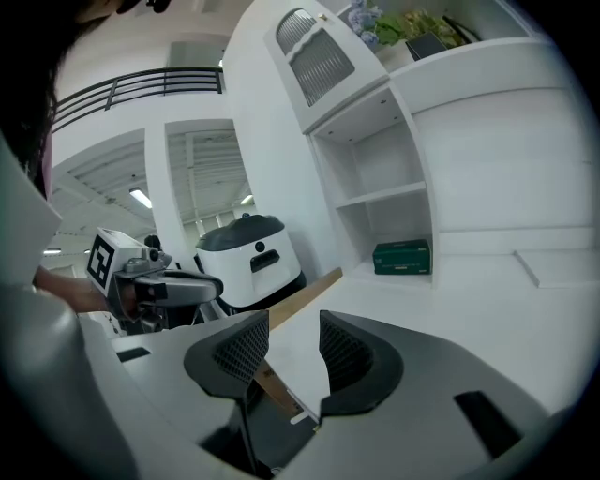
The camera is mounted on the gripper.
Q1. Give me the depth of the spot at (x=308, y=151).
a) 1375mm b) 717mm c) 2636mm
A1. b) 717mm

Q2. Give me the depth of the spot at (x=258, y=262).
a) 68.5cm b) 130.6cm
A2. a) 68.5cm

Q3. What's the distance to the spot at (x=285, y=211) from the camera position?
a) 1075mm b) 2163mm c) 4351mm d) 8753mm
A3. a) 1075mm

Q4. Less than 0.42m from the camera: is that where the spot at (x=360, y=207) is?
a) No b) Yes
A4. a) No

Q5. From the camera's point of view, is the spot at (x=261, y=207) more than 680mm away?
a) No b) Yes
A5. b) Yes

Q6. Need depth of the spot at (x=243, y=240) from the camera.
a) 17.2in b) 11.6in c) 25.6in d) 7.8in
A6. c) 25.6in

